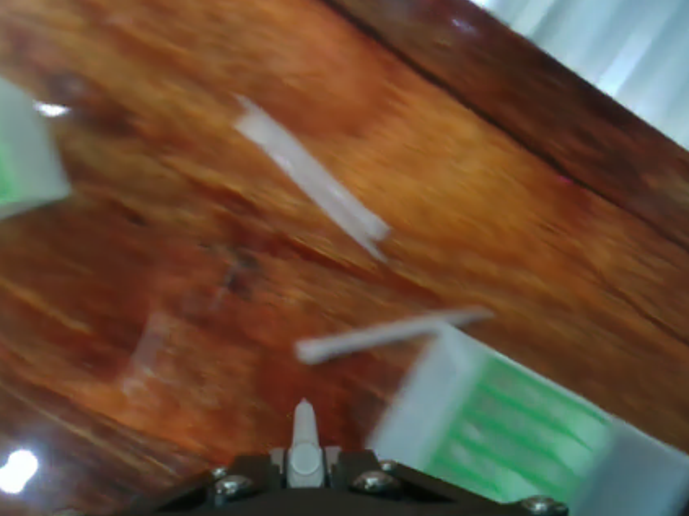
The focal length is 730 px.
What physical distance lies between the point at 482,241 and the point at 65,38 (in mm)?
344

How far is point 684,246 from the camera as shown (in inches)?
22.93

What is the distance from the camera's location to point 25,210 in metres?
0.537

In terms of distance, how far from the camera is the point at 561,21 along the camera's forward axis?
1.841ft

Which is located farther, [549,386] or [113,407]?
[113,407]

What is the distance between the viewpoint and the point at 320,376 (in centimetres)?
56.6

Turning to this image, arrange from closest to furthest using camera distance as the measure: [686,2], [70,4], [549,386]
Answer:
[549,386], [70,4], [686,2]

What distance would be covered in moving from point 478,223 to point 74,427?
0.344m

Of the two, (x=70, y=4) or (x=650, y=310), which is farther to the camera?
(x=650, y=310)

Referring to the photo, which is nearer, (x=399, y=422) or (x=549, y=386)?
(x=549, y=386)

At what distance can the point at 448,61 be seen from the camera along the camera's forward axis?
55.5 cm

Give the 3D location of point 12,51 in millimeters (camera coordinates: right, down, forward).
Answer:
(-241, -150, 528)

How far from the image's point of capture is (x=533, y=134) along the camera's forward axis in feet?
1.853

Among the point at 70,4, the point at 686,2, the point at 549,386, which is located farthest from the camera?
the point at 686,2

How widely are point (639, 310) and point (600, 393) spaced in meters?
0.072

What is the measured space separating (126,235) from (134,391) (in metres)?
0.119

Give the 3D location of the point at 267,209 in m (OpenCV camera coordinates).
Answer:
(-0.058, -0.037, 0.552)

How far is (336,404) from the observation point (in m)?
0.569

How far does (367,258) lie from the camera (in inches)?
22.11

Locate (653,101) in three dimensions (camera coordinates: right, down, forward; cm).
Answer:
(23.5, -11.9, 57.2)

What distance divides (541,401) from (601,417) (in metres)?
0.037

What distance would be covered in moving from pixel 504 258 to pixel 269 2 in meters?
0.260

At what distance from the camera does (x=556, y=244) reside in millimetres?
573
